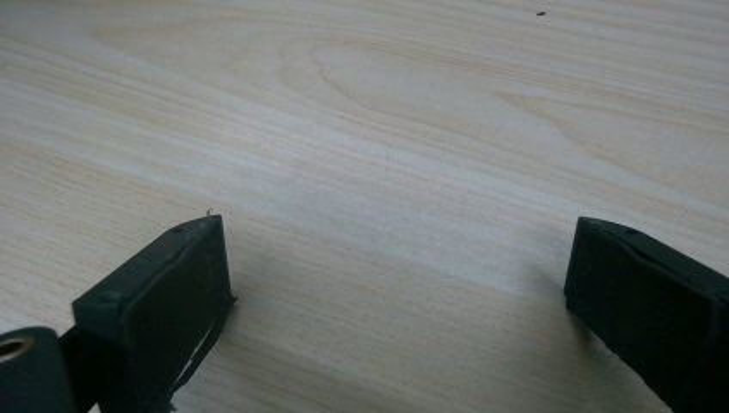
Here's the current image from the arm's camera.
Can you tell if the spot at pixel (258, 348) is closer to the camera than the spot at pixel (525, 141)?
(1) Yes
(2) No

(1)

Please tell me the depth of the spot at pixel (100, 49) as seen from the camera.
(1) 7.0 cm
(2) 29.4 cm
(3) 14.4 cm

(3)

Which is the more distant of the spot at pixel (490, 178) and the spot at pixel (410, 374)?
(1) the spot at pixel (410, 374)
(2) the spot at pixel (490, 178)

(2)

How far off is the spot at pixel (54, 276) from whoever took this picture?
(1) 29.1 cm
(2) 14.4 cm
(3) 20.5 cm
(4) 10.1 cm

(4)

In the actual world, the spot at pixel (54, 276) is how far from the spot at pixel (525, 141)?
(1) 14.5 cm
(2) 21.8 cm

(1)

